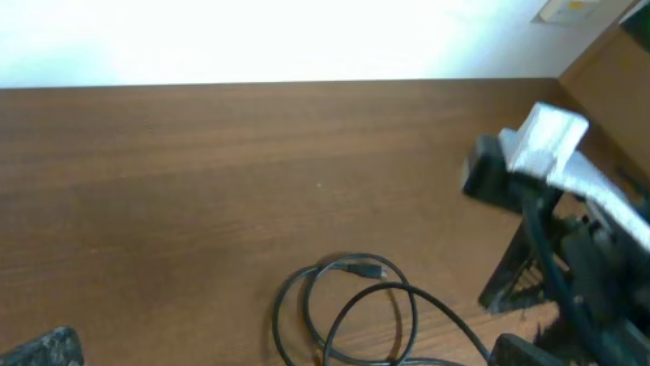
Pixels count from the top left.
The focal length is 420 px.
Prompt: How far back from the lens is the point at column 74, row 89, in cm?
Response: 50.6

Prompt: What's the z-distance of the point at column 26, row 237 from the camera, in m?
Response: 0.379

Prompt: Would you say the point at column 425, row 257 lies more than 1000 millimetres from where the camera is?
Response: No

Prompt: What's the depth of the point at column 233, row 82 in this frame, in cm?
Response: 61.5

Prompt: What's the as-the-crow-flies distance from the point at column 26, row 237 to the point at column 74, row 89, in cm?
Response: 21.2

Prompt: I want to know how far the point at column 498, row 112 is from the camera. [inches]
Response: 32.2

